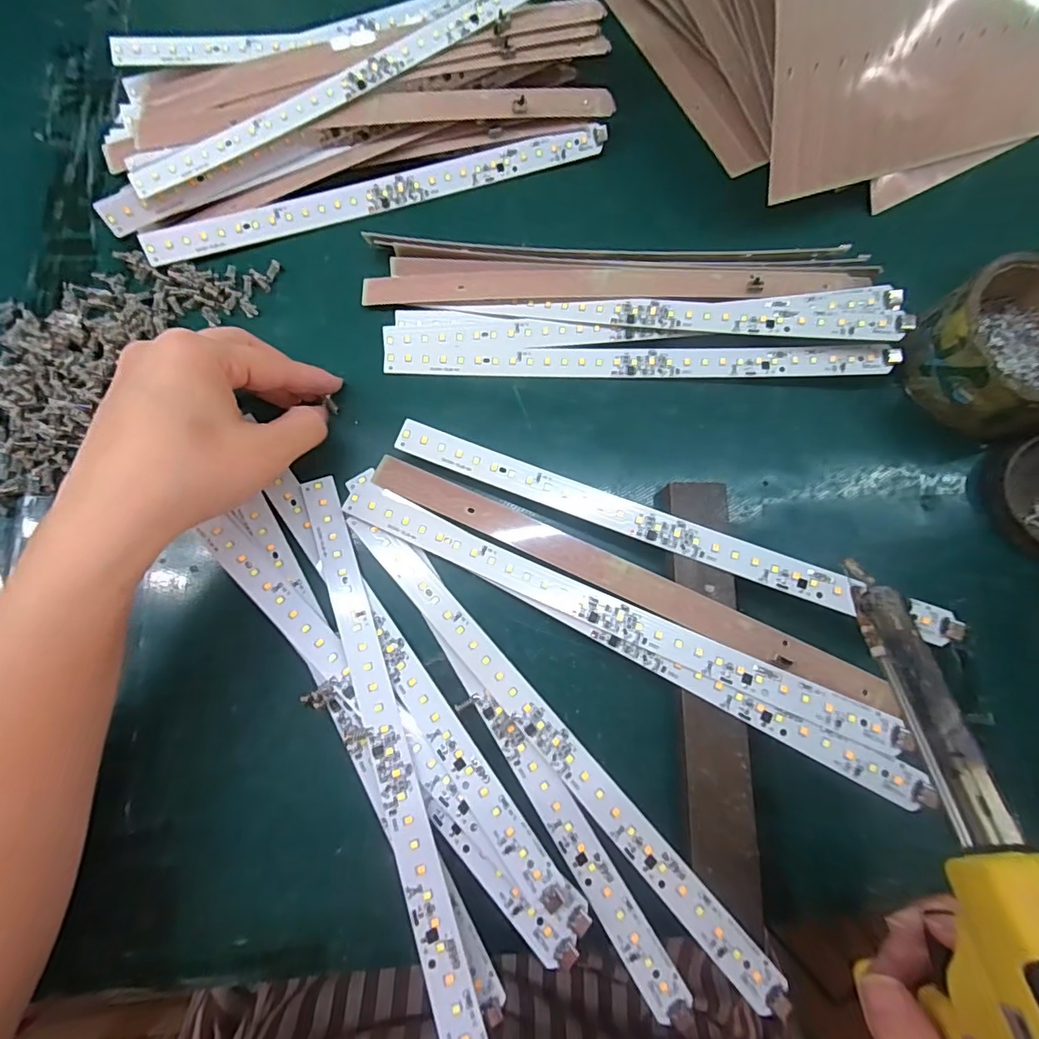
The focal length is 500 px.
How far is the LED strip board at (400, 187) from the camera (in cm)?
30.3
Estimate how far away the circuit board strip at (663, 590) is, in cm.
25.2
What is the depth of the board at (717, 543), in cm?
25.2
